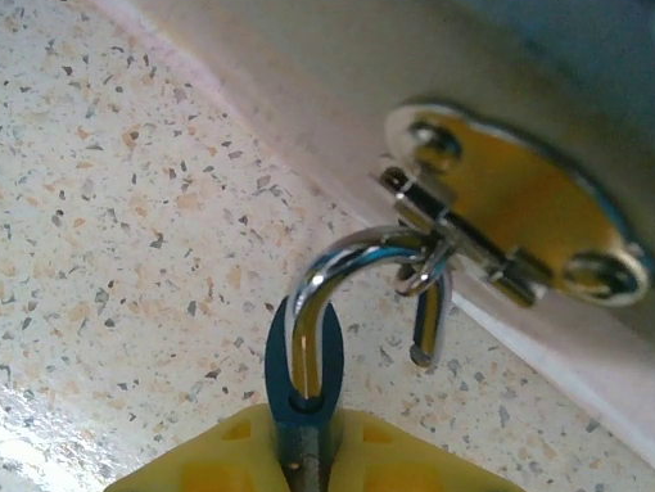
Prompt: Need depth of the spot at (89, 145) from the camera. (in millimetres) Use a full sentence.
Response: In this image, the depth of the spot at (89, 145) is roughly 115 mm.

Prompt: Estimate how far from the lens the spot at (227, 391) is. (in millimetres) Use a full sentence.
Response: The range from the camera to the spot at (227, 391) is 110 mm.

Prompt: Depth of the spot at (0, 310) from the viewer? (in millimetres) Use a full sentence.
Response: The distance between the lens and the spot at (0, 310) is 110 mm.

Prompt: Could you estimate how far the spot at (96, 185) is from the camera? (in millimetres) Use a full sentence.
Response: From the lens, the spot at (96, 185) is about 114 mm away.

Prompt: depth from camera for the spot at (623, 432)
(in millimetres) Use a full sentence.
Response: The scene depth at the spot at (623, 432) is 112 mm.

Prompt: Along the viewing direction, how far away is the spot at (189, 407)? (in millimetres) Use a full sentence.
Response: The spot at (189, 407) sits 109 mm from the camera.

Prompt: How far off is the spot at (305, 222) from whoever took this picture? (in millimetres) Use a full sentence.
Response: Measured from the camera, the spot at (305, 222) is 114 mm away.

